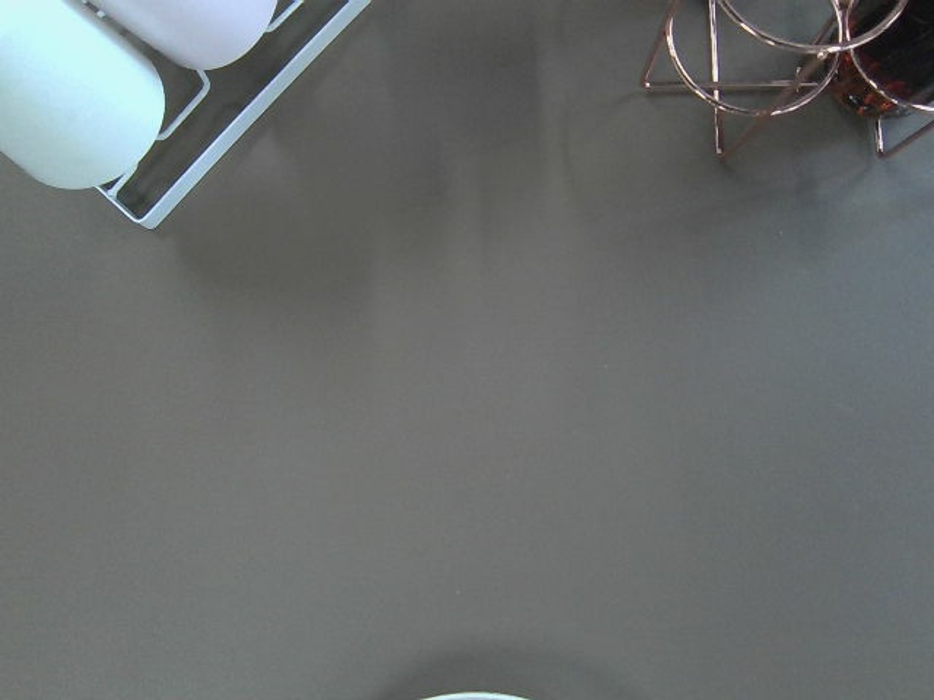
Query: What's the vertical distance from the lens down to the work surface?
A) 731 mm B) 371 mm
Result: B
